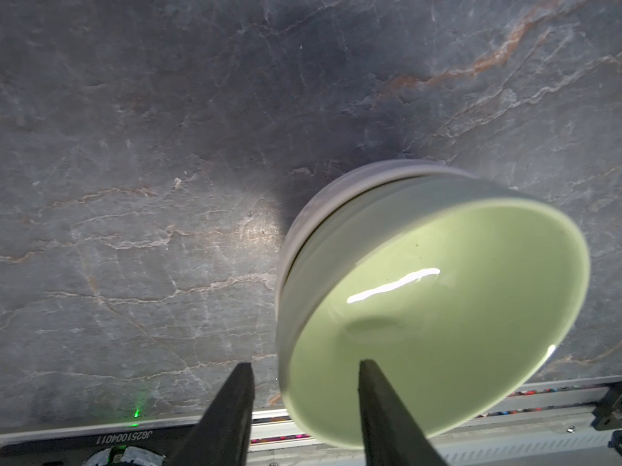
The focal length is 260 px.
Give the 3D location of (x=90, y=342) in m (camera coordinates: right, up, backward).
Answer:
(-0.158, -0.073, -0.182)

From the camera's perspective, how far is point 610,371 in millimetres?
293

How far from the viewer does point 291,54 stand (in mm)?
128

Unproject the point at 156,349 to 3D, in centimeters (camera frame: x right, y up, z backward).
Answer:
(-11.6, -8.1, -19.3)

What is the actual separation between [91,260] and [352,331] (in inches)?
6.42

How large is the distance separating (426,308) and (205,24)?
172 mm

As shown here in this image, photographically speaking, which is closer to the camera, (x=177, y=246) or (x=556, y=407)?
(x=177, y=246)

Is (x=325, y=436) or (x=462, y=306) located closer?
(x=325, y=436)

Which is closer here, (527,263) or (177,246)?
(527,263)

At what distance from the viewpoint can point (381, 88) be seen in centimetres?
14.1

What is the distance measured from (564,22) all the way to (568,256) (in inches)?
5.13

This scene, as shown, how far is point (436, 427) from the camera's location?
12.5 centimetres

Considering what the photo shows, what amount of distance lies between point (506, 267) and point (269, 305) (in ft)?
0.46

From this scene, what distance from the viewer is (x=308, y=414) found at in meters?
0.10

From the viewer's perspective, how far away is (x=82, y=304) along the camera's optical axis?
0.554 feet

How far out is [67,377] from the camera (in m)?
0.19

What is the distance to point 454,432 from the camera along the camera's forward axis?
0.983ft

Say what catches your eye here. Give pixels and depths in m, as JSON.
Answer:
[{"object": "green bowl", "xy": [448, 307], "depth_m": 0.141}]
